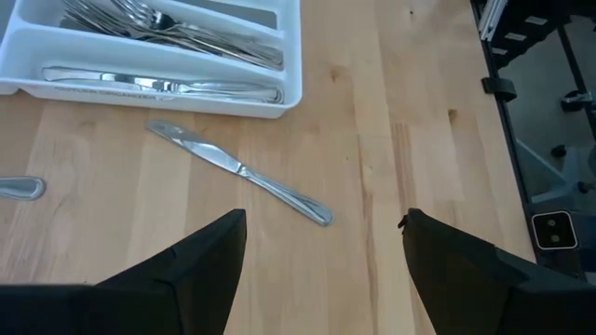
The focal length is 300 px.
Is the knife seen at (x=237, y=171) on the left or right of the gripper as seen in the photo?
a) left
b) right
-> a
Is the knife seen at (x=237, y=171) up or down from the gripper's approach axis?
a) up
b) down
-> b
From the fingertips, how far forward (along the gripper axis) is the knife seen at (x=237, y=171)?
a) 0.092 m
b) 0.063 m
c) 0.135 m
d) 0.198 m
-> d
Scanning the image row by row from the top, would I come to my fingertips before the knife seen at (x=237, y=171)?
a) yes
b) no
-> b
